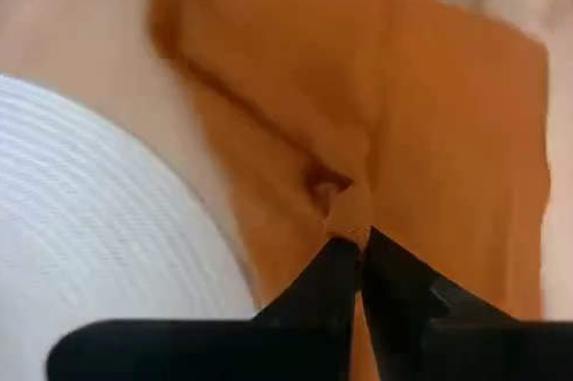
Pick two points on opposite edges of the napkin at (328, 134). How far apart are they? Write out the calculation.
True span ~ 19.7 cm
Endpoints: (202, 127), (544, 148)
Span in the image = sqrt((544 - 202)**2 + (148 - 127)**2) = 343 px
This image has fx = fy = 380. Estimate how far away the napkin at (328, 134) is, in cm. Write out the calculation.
Distance = focal length * true span / span in the image = 380 * 19.7 / 343 = 21.8 cm
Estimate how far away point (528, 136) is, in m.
0.221
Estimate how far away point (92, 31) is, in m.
0.200
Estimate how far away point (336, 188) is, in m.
0.197
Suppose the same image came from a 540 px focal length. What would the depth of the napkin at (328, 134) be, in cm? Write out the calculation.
Distance = focal length * true span / span in the image = 540 * 19.7 / 343 = 31.0 cm
